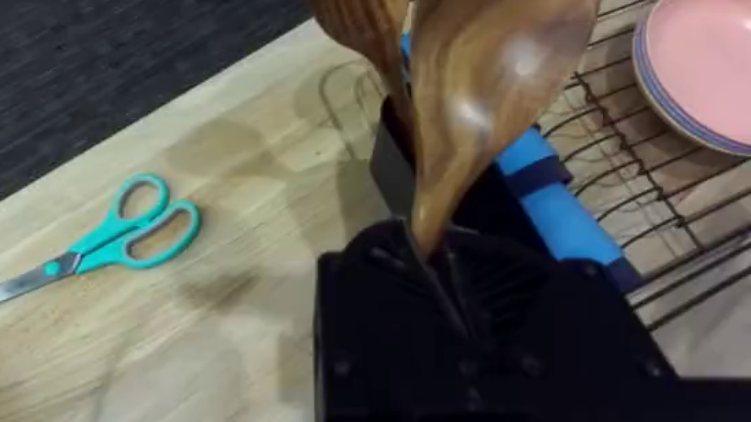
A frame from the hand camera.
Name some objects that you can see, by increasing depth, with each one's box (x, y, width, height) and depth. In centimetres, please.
- black utensil holder: [370, 99, 178, 154]; 33.9 cm
- blue plate: [632, 18, 119, 138]; 45.0 cm

